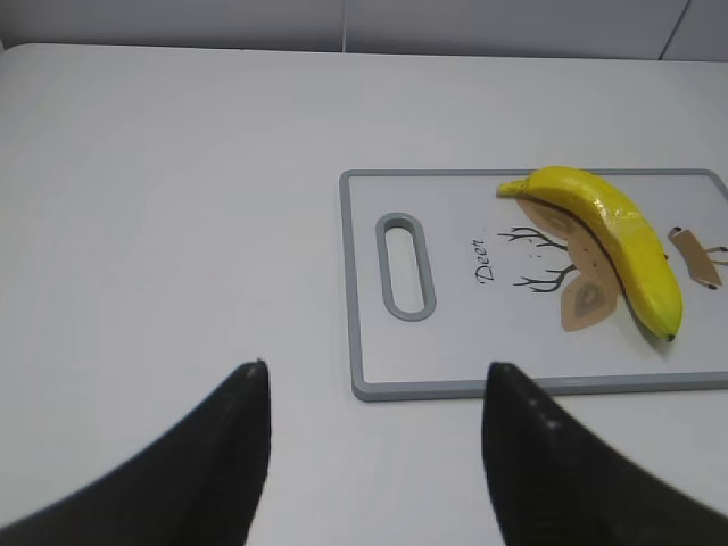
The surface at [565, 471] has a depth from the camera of 3 inches.
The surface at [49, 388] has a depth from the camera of 14 inches.
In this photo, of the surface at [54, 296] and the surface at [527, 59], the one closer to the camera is the surface at [54, 296].
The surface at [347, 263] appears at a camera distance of 18 inches.
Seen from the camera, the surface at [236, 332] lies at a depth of 16 inches.
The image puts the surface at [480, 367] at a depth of 15 inches.
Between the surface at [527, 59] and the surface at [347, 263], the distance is 15 inches.
